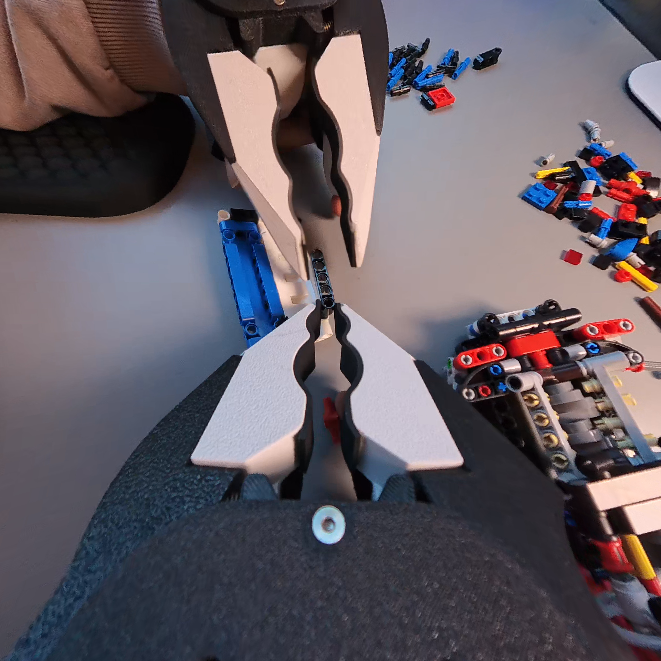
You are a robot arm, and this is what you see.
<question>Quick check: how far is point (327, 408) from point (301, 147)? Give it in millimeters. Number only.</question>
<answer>200</answer>
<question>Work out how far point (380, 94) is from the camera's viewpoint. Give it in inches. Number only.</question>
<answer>5.2</answer>
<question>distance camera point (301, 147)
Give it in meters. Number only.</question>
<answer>0.220</answer>
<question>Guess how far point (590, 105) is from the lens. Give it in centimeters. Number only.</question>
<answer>22.3</answer>
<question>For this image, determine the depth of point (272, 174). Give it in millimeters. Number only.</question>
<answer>130</answer>
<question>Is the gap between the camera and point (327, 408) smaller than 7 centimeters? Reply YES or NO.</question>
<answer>NO</answer>
